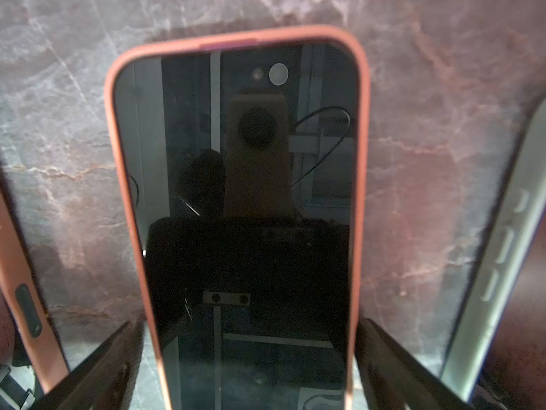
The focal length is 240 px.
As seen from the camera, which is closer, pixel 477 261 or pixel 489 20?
pixel 489 20

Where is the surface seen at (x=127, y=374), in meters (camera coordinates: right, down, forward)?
(-0.053, 0.058, 0.081)

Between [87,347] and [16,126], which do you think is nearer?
[16,126]

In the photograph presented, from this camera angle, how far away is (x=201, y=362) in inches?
3.58

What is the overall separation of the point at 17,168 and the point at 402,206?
5.38 inches

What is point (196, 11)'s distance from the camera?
6.7 cm

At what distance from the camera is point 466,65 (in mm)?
79

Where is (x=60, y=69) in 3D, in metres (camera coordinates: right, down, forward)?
(-0.068, -0.041, 0.067)

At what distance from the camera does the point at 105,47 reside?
0.067 meters

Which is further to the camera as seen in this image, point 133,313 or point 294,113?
point 133,313

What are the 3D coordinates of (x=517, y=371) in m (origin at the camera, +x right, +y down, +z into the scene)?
(0.087, 0.056, 0.099)

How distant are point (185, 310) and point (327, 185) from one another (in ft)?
0.212

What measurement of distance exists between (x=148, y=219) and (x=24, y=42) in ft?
0.212

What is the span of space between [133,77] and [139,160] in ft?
0.073

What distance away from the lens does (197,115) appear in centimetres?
6.6

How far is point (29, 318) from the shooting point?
0.262 ft

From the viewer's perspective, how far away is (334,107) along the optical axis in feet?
0.222

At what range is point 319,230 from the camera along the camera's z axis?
79 millimetres

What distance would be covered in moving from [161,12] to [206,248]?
0.228 feet

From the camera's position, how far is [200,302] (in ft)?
0.277

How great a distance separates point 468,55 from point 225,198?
0.274 ft
